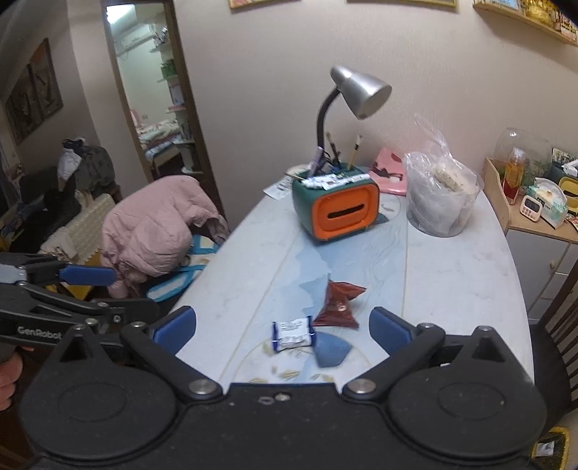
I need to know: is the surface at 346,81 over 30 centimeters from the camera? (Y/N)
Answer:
Y.
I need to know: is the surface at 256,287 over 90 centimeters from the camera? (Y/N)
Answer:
N.
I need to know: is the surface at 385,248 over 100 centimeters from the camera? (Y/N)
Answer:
N.
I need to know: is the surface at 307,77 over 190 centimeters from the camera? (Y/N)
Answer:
N.
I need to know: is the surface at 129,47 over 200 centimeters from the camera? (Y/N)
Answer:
Y.
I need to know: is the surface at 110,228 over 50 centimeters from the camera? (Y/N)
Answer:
Y.
